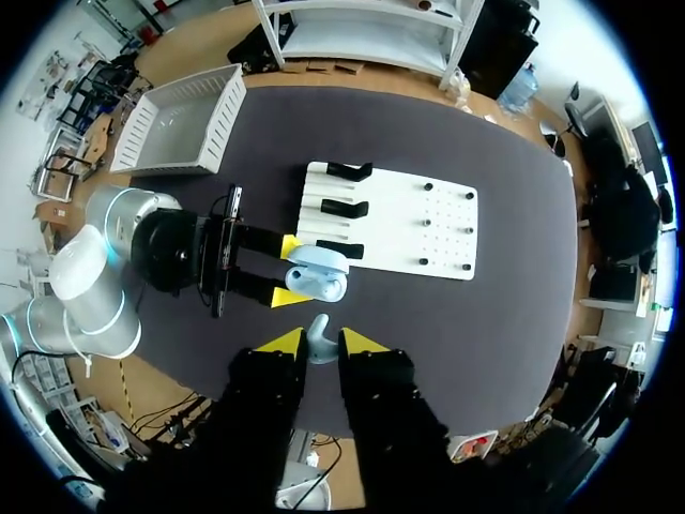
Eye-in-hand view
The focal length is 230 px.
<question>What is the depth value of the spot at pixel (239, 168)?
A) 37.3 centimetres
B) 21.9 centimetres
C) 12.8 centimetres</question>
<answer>A</answer>
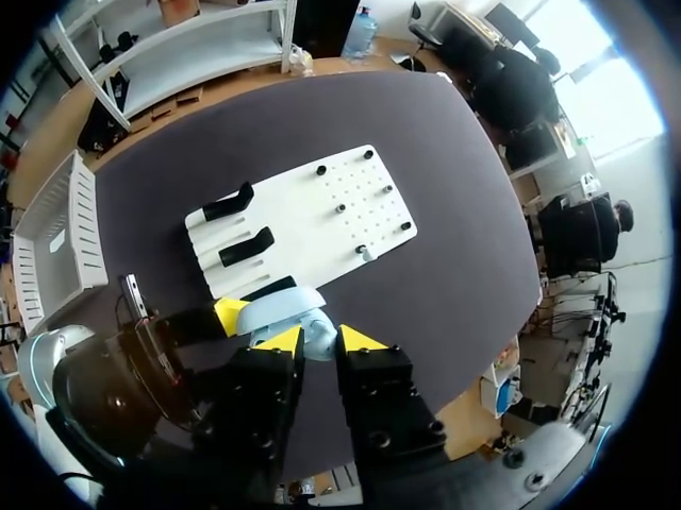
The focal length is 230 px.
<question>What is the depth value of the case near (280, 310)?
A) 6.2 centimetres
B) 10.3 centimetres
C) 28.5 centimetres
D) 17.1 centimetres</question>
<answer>B</answer>
